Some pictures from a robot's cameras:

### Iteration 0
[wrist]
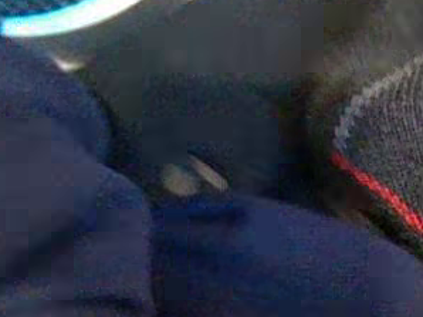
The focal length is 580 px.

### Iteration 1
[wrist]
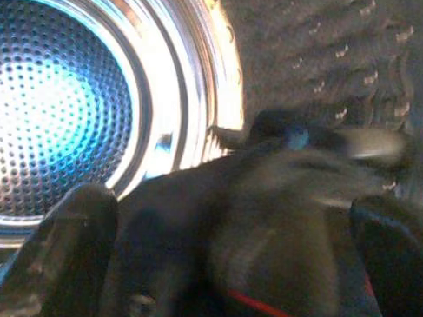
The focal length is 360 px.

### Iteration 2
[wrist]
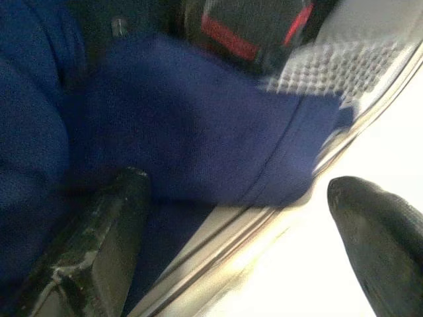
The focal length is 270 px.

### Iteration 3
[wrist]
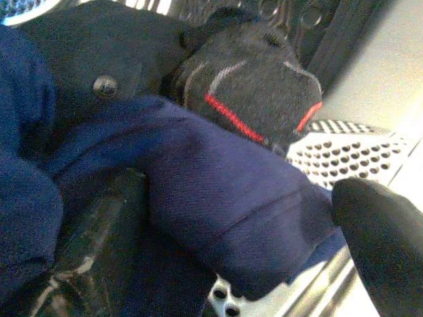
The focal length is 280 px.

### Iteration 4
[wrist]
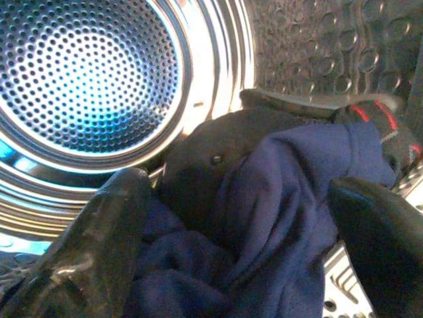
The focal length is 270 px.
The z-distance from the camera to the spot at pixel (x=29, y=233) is 15.4 in.
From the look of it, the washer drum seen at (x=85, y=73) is 18.8 in from the camera.
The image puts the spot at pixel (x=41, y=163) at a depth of 18.1 in.
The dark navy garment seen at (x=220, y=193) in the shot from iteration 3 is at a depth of 3.2 in.
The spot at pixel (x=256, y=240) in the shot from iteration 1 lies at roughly 4.2 in from the camera.
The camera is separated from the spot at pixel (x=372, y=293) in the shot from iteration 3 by 3.0 in.
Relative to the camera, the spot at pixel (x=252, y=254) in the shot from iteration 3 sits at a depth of 3.2 in.
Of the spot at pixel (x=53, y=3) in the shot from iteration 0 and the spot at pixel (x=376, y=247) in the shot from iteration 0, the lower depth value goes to the spot at pixel (x=376, y=247) in the shot from iteration 0.
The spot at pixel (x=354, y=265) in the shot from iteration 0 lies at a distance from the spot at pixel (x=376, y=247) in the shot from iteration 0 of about 0.2 in.
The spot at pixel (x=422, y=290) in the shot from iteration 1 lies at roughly 2.8 in from the camera.
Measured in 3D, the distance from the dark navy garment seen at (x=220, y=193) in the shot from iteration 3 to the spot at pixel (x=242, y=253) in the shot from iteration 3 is 0.7 in.
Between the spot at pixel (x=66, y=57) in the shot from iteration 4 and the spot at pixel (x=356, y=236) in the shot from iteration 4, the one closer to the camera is the spot at pixel (x=356, y=236) in the shot from iteration 4.
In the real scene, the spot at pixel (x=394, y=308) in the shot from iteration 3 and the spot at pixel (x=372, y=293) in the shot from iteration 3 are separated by 0.3 in, point to point.
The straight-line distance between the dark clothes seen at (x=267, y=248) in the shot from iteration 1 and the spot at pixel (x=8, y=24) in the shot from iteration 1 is 19.8 in.
